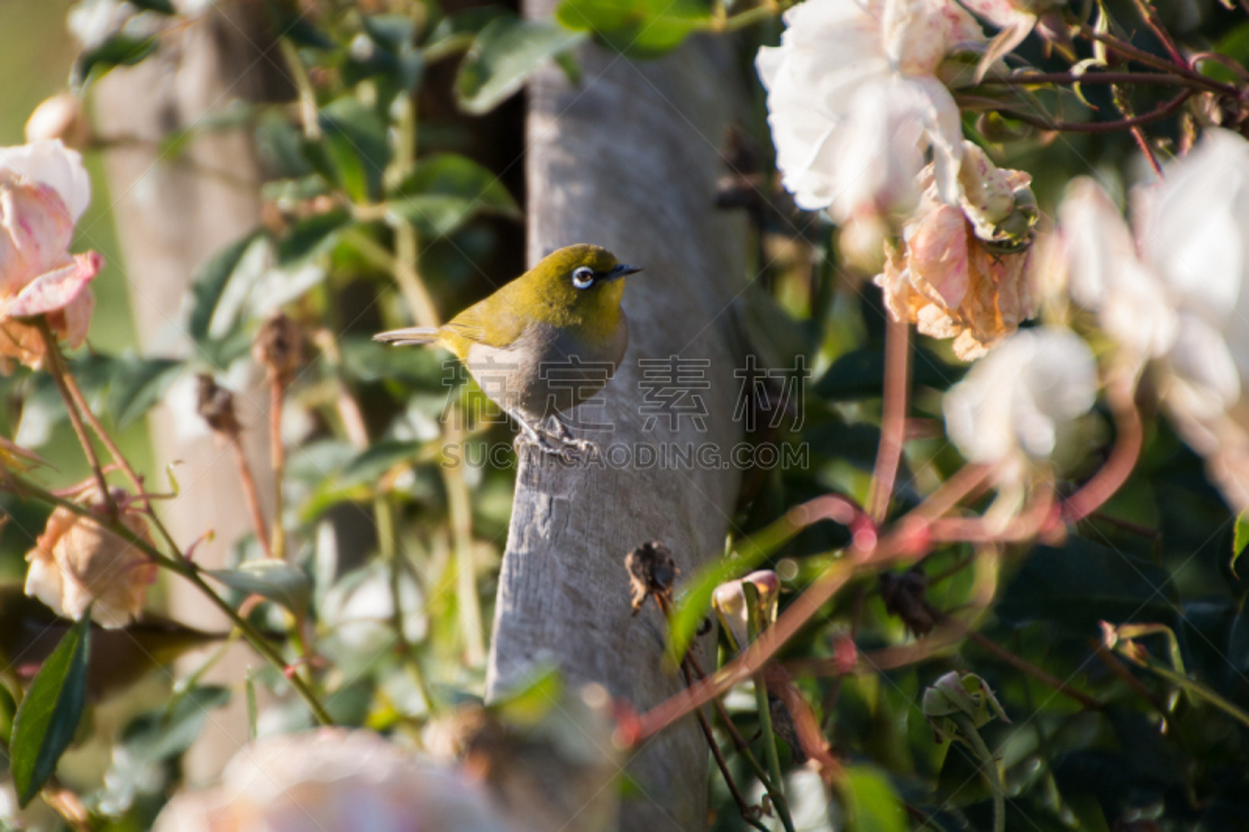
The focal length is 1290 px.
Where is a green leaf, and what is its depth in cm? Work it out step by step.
Position in the image: (50, 712)
Endpoints: (17, 801), (85, 615)
Apparent span = √((85 - 17)² + (801 - 615)²) = 198 px
Real span ≈ 6.3 cm
Depth = focal length · real span / apparent span = 1290 · 6.3 / 198 = 41.0 cm
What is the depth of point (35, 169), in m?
0.41
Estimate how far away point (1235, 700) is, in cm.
43.8
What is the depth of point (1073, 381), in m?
0.27
